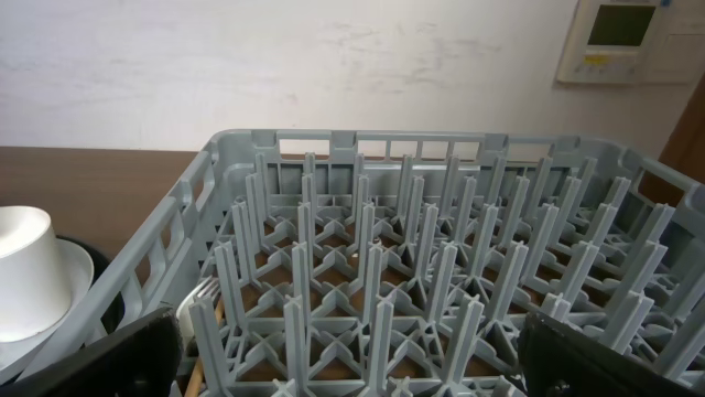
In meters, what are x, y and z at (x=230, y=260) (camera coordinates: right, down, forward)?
(-0.088, 0.047, 0.266)

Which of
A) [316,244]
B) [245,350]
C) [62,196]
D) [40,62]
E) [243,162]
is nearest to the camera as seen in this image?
[245,350]

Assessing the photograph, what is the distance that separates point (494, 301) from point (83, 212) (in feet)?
1.610

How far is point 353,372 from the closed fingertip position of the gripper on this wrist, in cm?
18.9

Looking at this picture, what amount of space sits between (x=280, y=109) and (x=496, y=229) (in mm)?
382

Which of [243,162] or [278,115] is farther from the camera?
[278,115]

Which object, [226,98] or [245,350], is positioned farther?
[226,98]

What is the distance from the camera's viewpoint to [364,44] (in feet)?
1.796

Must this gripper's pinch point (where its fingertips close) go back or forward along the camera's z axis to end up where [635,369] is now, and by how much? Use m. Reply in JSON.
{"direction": "back", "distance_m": 0.032}

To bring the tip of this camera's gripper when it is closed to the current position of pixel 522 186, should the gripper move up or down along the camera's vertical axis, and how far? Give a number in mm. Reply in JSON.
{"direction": "up", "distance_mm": 46}

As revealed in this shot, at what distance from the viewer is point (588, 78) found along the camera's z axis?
1.895 ft

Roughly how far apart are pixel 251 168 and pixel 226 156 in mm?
34

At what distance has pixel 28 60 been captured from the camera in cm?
54.7

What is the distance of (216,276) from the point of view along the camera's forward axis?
1.106ft

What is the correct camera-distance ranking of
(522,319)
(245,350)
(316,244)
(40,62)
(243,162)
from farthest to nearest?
(40,62) → (243,162) → (316,244) → (522,319) → (245,350)

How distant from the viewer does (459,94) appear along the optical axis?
0.587 meters

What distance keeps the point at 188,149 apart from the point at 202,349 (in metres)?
0.478

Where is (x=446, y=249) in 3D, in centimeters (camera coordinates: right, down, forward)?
(7.7, 4.1, 28.2)

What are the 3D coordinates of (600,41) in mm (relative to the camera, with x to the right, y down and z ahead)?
(391, -242, 549)

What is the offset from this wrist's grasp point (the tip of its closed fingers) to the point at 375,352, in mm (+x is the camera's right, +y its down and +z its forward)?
(17, 66, 137)

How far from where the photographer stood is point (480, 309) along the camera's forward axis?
21.6cm

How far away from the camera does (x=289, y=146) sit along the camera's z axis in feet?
2.050

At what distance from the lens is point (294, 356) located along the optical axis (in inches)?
9.29

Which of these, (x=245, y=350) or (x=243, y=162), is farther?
(x=243, y=162)

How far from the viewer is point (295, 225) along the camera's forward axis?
424mm

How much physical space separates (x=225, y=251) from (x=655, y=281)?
410mm

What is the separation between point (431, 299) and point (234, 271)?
15.9 cm
